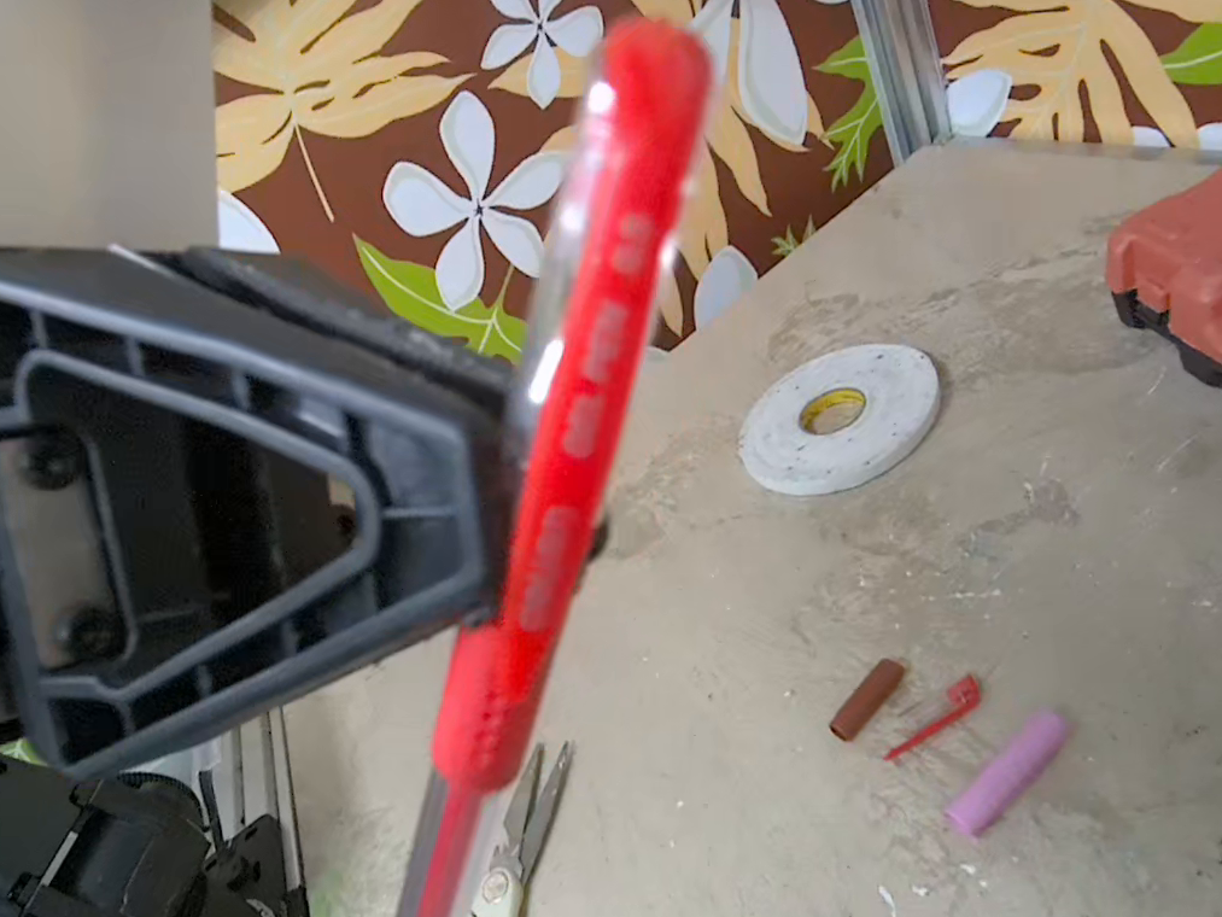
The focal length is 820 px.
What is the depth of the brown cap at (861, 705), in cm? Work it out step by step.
Real span ≈ 4.5 cm
Opposite edges: (835, 736), (900, 661)
Span in pixels = √((900 - 835)² + (736 - 661)²) = 99 px
Depth = focal length · real span / span in pixels = 820 · 4.5 / 99 = 37.3 cm
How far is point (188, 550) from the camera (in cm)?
11.2
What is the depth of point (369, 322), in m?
0.095
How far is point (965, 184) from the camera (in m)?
0.624
